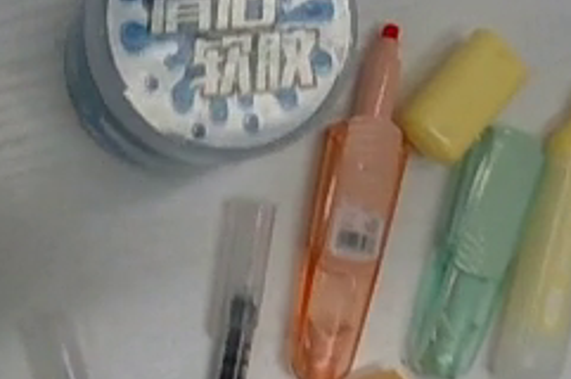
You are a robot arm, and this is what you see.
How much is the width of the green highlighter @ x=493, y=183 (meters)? 0.025 meters
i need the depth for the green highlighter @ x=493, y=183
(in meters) 0.300 meters
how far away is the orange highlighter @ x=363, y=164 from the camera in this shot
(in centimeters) 28.9 centimeters
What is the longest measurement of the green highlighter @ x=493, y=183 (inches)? 3.3 inches
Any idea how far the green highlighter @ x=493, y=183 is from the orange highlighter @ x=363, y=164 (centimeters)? 4.6 centimeters
